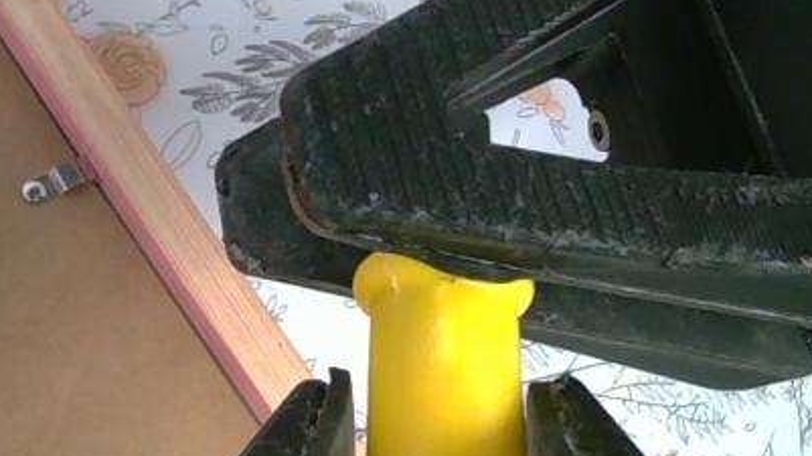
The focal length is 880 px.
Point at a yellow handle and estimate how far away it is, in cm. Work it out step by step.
Position in the image: (440, 375)
Edges: (370, 428), (524, 425)
Span in the image = sqrt((524 - 370)^2 + (428 - 425)^2) = 154 px
Real span: about 1.5 cm
Depth = focal length * real span / span in the image = 880 * 1.5 / 154 = 8.6 cm
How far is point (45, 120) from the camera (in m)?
0.238
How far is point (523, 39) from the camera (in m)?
0.091
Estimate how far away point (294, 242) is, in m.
0.099
